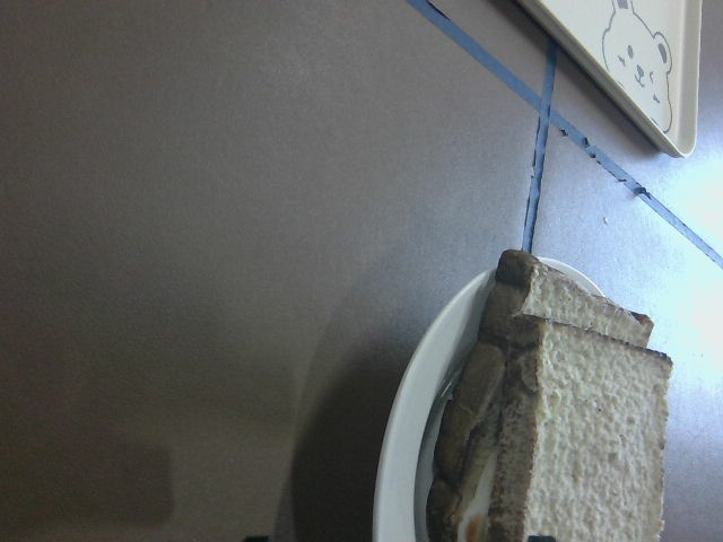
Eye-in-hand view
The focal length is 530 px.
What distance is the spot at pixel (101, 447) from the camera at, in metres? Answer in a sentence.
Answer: The distance between the lens and the spot at pixel (101, 447) is 0.153 m.
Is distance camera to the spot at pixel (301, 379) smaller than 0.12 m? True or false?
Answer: false
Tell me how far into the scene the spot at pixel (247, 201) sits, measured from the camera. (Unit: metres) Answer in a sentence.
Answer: The distance between the lens and the spot at pixel (247, 201) is 0.188 m.
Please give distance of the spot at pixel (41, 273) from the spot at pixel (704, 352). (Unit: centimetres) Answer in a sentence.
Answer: As the crow flies, the spot at pixel (41, 273) to the spot at pixel (704, 352) is 47.6 cm.
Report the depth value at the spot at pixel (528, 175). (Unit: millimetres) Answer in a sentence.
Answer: From the lens, the spot at pixel (528, 175) is about 297 mm away.
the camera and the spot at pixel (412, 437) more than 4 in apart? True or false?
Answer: true
